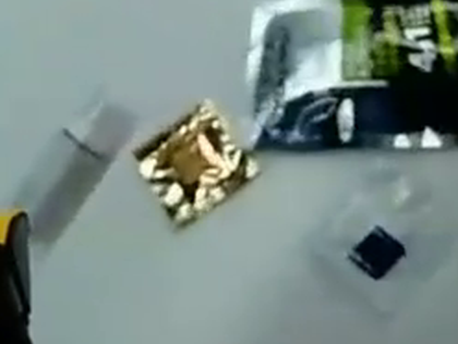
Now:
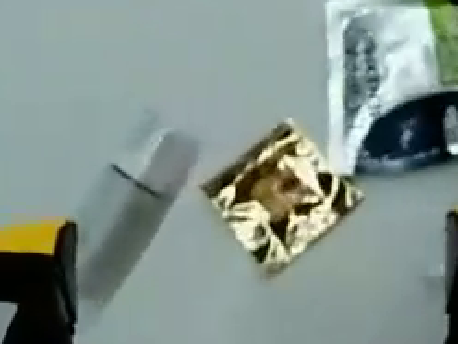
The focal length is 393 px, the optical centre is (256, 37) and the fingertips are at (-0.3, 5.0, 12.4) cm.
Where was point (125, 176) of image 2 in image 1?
[71, 139]
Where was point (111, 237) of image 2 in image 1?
[58, 188]
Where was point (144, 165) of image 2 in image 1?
[88, 130]
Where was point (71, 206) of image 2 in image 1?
[25, 163]
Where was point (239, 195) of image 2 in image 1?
[161, 161]
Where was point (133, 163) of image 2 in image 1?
[79, 128]
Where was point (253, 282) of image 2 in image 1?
[167, 232]
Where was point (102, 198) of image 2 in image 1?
[51, 156]
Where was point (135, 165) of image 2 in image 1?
[81, 130]
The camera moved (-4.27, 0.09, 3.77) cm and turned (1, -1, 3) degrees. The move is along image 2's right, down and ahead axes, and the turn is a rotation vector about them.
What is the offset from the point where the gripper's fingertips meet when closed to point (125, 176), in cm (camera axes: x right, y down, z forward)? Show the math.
Same point in image 1: (71, 139)
Lens distortion: too large to triangulate
Depth by eye ≈ 19.9 cm
Right of the camera ≈ -7.2 cm
Down from the camera ≈ 7.7 cm
From the fingertips = (right, down, depth) − fingertips = (-7.2, 7.7, 19.9) − (-0.3, 5.0, 12.4) = (-6.9, 2.7, 7.5) cm
Between the fingers? no
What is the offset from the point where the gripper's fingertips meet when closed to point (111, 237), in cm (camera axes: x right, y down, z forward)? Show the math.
Same point in image 1: (58, 188)
Lens distortion: too large to triangulate
Depth by eye ≈ 18.5 cm
Right of the camera ≈ -7.9 cm
Down from the camera ≈ 10.9 cm
From the fingertips = (right, down, depth) − fingertips = (-7.9, 10.9, 18.5) − (-0.3, 5.0, 12.4) = (-7.6, 5.9, 6.1) cm
Between the fingers? no
